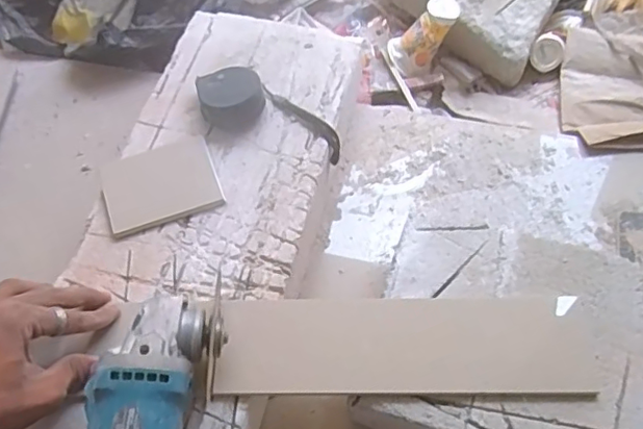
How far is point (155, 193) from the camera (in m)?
0.56
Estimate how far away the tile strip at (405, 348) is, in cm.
47.9
